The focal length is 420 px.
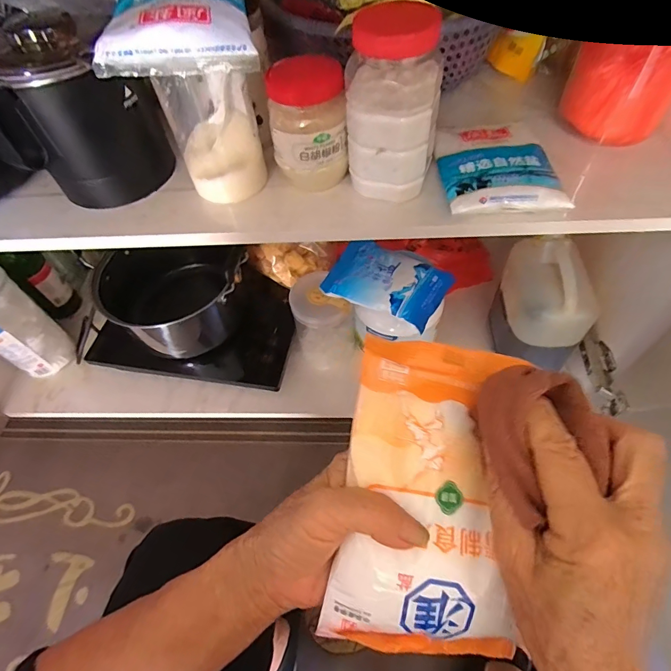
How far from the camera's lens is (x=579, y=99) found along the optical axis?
446mm

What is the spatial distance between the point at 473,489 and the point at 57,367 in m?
0.79

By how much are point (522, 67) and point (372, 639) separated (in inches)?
25.55

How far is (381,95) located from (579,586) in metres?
0.38

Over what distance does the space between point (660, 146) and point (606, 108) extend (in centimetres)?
9.1

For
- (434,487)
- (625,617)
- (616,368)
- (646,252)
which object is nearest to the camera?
(625,617)

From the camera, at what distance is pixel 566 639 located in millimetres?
173

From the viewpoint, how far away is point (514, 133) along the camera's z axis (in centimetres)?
45.3

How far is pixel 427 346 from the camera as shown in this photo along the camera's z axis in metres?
0.24

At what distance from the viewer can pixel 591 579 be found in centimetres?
16.9

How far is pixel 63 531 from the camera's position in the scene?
2.278ft

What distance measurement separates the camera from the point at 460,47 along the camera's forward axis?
464mm

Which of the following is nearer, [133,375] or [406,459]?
[406,459]

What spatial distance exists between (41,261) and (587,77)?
0.89 metres

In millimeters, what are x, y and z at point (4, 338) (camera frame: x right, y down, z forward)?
(-535, 5, 672)

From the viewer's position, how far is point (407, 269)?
1.974 ft

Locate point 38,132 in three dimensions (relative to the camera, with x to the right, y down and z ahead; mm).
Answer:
(-284, -194, 398)

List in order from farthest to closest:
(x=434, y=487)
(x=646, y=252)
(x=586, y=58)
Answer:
(x=646, y=252) → (x=586, y=58) → (x=434, y=487)

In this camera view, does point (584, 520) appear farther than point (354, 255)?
No

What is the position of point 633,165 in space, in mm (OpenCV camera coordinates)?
(354, -201, 494)

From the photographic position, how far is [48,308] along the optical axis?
0.81m

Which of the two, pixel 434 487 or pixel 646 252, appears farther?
pixel 646 252

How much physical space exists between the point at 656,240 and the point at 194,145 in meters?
0.53
